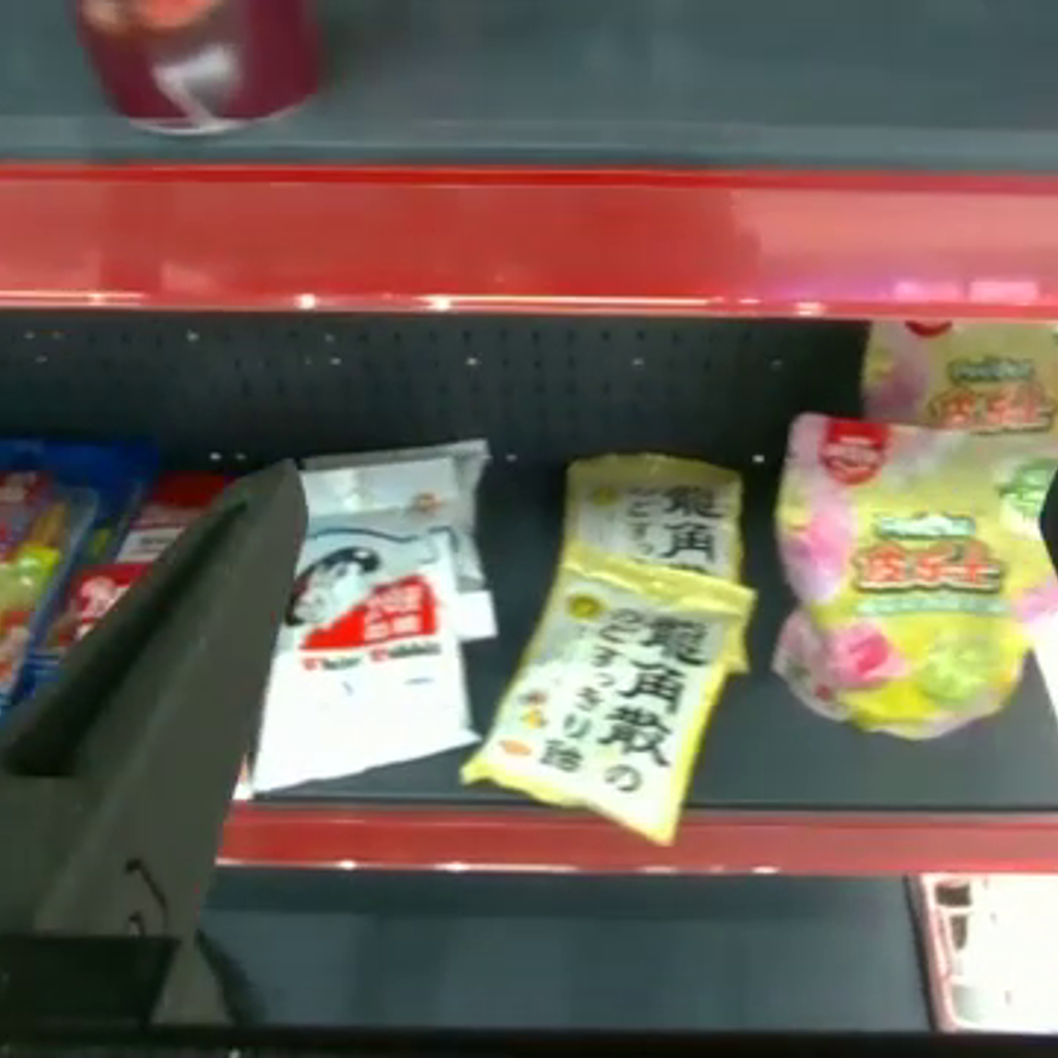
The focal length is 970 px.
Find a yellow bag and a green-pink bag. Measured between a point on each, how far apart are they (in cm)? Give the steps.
Yellow bag: at (630, 662), depth ~ 62.9 cm
Green-pink bag: at (936, 574), depth ~ 54.7 cm
Offset across the image ~ 18.0 cm
Depth offset = 62.9 - 54.7 = 8.2 cm
Straight-line distance = sqrt(offset across the image**2 + depth offset**2) = sqrt(18.0**2 + 8.2**2) = 19.8 cm
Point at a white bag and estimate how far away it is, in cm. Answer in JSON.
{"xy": [374, 615], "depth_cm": 63.3}
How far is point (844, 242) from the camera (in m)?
0.274
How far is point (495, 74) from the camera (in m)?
0.296
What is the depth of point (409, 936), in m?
0.925
